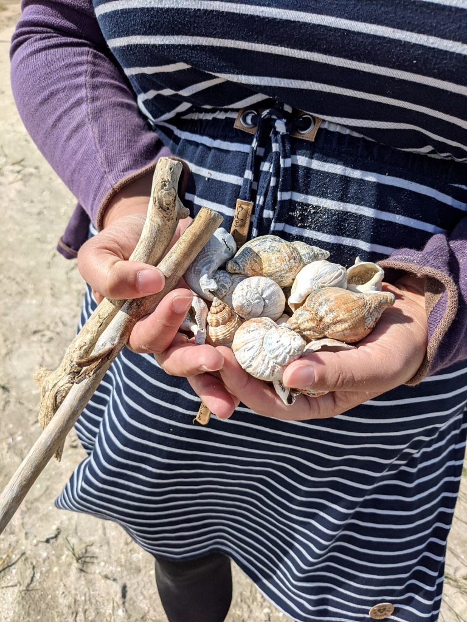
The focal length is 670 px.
The real width of the small white shell at (266, 347) is roughly 5 cm.
The real-world width of the pile of shells is close to 17 cm.
The estimated width of the seashell at (339, 313) is 5 cm.
The estimate for the length of the seashell at (339, 313) is 9 cm.
Relative to the camera, the driftwood stick at (107, 309) sits at a depth of 56 cm.
